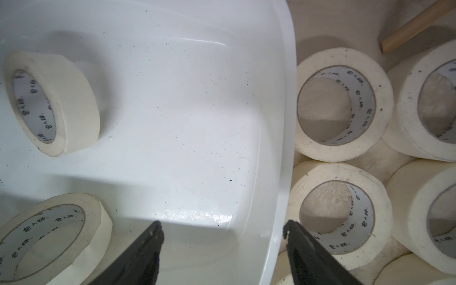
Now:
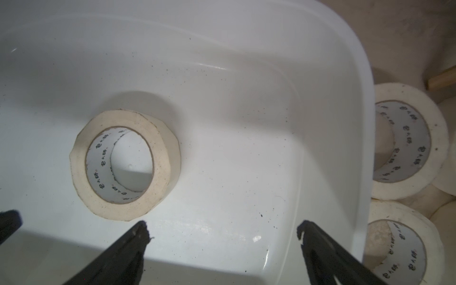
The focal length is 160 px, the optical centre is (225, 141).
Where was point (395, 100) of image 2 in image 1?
[339, 65]
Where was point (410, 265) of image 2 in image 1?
[363, 222]
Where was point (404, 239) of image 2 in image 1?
[359, 199]
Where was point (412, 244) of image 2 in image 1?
[364, 202]
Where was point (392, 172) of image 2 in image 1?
[345, 136]
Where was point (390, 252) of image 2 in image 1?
[350, 214]
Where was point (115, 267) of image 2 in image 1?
on the gripper
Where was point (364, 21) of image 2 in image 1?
out of view
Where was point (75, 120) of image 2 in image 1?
hidden
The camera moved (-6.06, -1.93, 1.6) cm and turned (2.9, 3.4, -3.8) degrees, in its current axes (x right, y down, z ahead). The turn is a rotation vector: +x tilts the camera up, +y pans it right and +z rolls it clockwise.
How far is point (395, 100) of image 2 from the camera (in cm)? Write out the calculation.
Same point in image 1: (339, 65)
Lens distortion: small, but non-square pixels can throw off triangulation
Estimated depth ≈ 16.7 cm
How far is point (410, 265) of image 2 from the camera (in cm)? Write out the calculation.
Same point in image 1: (363, 222)
Lens distortion: small, but non-square pixels can throw off triangulation
Estimated depth ≈ 17.9 cm
